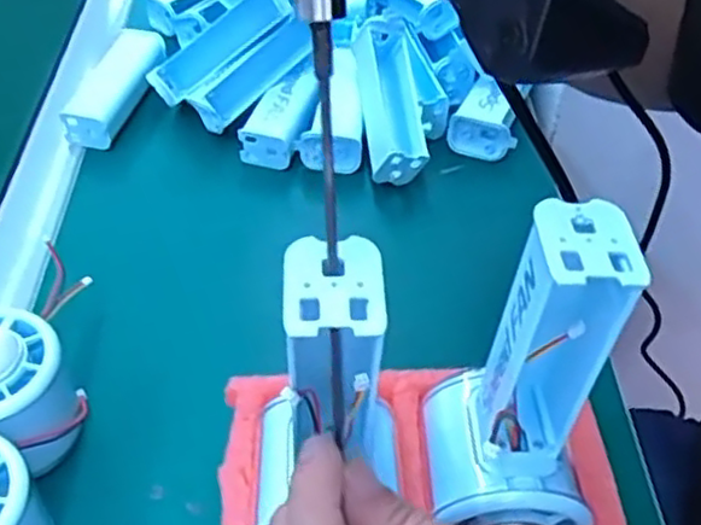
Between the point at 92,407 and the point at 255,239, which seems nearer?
the point at 92,407

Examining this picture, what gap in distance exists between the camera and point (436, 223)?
19.16 inches

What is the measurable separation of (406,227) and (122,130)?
0.202m

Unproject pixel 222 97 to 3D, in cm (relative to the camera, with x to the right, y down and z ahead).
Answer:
(-8.2, -10.6, 49.4)

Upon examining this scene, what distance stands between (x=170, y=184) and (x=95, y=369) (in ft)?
0.506

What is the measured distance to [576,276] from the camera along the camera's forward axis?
20.7cm

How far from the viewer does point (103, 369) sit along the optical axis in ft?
1.246

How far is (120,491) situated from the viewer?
0.333 m

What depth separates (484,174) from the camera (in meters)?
0.491

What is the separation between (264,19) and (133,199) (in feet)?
0.464

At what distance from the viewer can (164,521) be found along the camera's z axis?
12.80 inches

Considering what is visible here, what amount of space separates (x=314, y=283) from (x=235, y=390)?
0.135 m

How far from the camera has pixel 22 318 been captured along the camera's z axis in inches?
13.02

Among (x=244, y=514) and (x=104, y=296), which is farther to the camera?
(x=104, y=296)

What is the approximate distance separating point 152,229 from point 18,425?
0.185 m

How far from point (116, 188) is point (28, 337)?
0.177 metres

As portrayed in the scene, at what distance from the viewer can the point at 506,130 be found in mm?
481

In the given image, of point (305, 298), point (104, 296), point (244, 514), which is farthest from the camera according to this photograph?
point (104, 296)

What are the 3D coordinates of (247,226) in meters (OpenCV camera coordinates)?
(-0.064, -0.022, 0.477)

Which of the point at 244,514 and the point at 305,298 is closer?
the point at 305,298

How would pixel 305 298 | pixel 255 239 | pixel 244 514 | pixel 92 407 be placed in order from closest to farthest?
pixel 305 298 → pixel 244 514 → pixel 92 407 → pixel 255 239

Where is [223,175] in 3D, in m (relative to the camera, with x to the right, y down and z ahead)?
(-0.083, -0.057, 0.501)

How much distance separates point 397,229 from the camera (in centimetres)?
48.1
